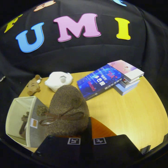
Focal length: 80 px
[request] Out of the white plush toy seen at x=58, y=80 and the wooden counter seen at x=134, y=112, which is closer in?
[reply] the wooden counter
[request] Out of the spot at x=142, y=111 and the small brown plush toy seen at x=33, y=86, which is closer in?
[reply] the spot at x=142, y=111
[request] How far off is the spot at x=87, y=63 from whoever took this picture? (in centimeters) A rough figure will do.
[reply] 70 cm
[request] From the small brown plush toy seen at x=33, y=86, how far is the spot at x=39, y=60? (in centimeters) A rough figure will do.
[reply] 29 cm
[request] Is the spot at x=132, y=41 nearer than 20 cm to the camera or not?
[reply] no
